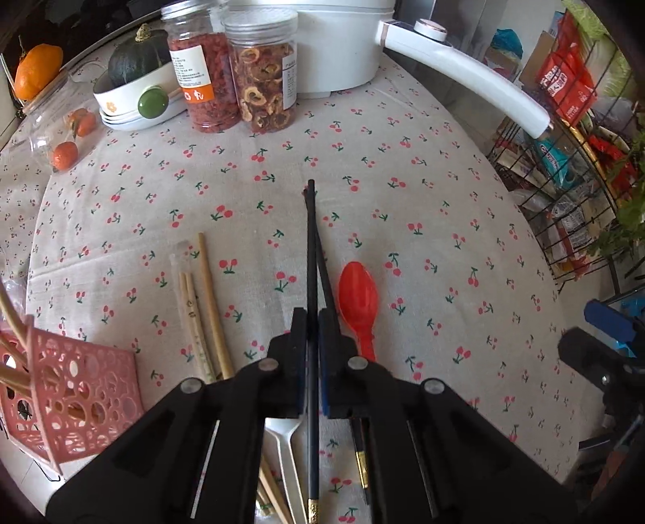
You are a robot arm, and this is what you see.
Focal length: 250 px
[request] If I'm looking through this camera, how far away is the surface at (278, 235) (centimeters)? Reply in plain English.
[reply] Along the camera's viewing axis, the surface at (278, 235) is 18.0 cm out.
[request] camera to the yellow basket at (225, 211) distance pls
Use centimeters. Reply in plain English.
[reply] I can't tell, because I don't see any yellow basket.
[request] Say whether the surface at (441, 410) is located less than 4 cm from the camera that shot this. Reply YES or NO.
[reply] NO
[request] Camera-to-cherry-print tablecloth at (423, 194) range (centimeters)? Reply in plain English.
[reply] The cherry-print tablecloth at (423, 194) is at a depth of 20.3 cm.
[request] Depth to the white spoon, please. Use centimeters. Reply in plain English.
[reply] Relative to the camera, the white spoon sits at a depth of 12.3 cm.
